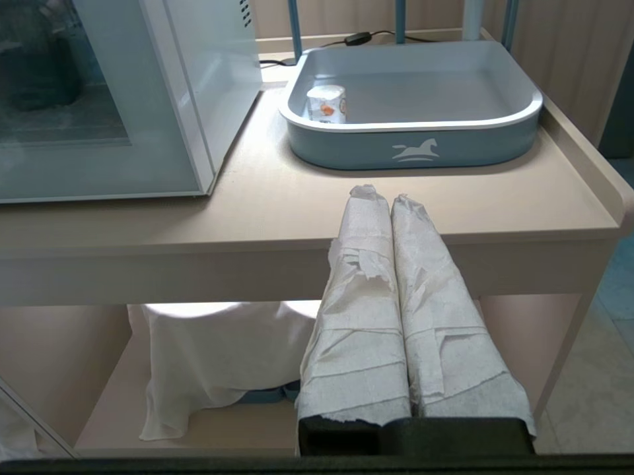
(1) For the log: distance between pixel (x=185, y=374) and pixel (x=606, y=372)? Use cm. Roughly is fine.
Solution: Looks like 121 cm.
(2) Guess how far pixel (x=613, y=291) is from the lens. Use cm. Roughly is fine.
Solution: It's about 143 cm away.
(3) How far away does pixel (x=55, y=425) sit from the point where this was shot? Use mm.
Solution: It's about 800 mm away.
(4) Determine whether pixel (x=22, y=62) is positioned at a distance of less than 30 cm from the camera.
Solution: no
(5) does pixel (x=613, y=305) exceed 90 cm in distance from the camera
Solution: yes
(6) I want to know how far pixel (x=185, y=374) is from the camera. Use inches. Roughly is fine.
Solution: Roughly 31 in.
